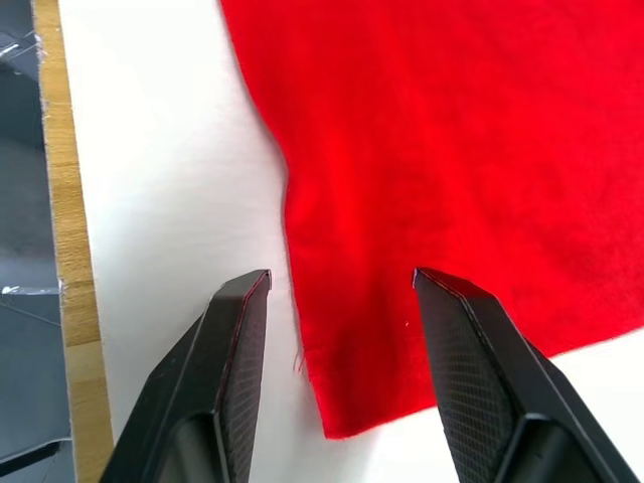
**Question:** Tell me which of the point at <206, 377> and the point at <163, 320> sits nearer to the lens.
(A) the point at <163, 320> (B) the point at <206, 377>
**Answer:** B

**Question:** Depth estimate for the point at <554, 16>, please.
(A) 11.5 cm (B) 18.3 cm (C) 7.2 cm
**Answer:** B

**Question:** How far does the camera sit from the point at <135, 26>?
(A) 12.7 cm (B) 6.9 cm (C) 23.4 cm
**Answer:** A

**Question:** Tell which is farther away: the point at <634, 265> or the point at <339, 197>.
(A) the point at <339, 197> (B) the point at <634, 265>
**Answer:** B

**Question:** Report the point-to-point distance between the point at <634, 265> and the point at <135, 26>.
(A) 37.3 cm (B) 19.8 cm
**Answer:** B

**Question:** Judge whether the point at <246, 403> lies more than 4 cm away from the camera.
(A) No (B) Yes
**Answer:** B

